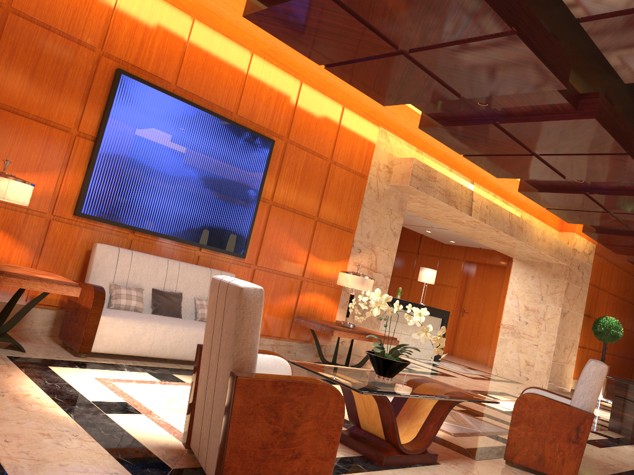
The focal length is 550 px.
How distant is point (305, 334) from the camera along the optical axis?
720cm

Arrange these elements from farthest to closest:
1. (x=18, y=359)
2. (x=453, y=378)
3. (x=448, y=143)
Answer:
(x=453, y=378)
(x=448, y=143)
(x=18, y=359)

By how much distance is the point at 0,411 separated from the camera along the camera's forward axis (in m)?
2.88

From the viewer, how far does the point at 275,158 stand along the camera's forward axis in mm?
6644

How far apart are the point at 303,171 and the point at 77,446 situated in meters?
4.72

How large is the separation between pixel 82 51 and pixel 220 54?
4.94 feet

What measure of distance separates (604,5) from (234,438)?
3.54 m

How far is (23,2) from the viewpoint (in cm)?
466

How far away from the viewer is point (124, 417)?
3.27 metres

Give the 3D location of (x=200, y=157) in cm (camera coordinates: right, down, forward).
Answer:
(-125, -62, 588)

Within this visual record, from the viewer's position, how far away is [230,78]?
6125 mm

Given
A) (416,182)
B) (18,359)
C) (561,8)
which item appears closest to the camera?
(18,359)

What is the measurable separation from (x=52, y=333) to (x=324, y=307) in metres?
3.47

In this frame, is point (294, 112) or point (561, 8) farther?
point (294, 112)

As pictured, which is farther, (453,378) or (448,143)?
(453,378)

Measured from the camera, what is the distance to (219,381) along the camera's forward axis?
2.55m

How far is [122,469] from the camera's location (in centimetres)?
252

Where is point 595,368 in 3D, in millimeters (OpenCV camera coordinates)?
(2172, 1191, 4272)

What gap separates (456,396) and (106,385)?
2.49m

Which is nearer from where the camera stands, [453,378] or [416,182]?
[416,182]

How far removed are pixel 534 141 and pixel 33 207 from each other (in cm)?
543

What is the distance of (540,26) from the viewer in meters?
4.55

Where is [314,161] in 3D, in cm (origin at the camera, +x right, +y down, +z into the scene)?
(-3, -70, 709)
